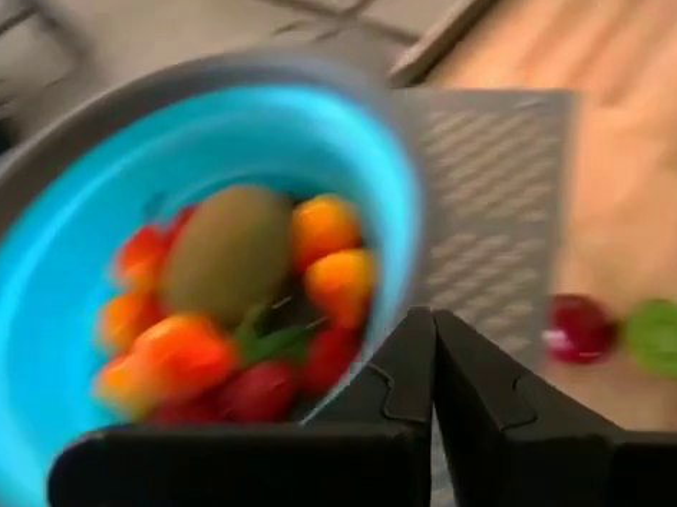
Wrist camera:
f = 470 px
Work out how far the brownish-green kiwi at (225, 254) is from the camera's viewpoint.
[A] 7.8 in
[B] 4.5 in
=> A
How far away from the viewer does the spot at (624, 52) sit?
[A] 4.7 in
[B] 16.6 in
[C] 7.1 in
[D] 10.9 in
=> B
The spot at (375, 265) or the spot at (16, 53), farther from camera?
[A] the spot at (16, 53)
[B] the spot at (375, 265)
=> A
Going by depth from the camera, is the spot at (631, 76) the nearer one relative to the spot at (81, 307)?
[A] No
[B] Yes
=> A
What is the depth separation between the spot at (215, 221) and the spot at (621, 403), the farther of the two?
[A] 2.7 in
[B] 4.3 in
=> A
